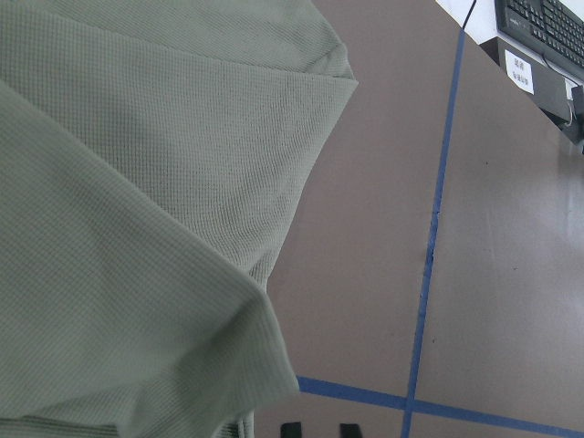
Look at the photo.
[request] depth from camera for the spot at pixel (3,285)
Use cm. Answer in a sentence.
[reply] The z-distance from the camera to the spot at pixel (3,285) is 19.1 centimetres.
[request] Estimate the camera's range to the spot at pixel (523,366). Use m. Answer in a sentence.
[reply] The camera is separated from the spot at pixel (523,366) by 0.471 metres.
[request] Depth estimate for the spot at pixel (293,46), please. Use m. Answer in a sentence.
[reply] The spot at pixel (293,46) appears at a camera distance of 0.319 metres.
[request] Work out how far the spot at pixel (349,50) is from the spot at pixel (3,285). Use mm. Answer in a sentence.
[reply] Measured in 3D, the distance from the spot at pixel (349,50) to the spot at pixel (3,285) is 300 millimetres.
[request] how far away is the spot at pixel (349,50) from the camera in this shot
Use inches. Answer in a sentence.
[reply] The spot at pixel (349,50) has a depth from the camera of 14.1 inches.
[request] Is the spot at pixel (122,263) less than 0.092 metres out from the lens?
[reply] no
